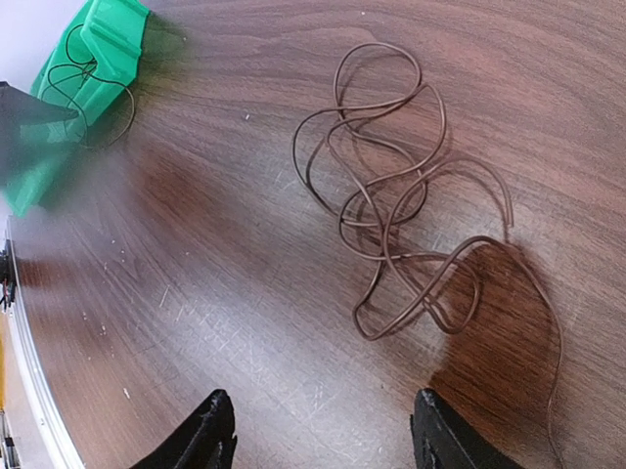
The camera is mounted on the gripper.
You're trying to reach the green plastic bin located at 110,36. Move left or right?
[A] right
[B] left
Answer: [B] left
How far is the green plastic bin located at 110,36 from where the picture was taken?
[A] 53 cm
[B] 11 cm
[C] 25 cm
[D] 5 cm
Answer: [C] 25 cm
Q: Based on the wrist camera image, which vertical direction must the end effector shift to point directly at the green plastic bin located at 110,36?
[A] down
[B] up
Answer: [B] up
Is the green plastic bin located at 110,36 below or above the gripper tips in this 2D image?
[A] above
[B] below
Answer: [A] above
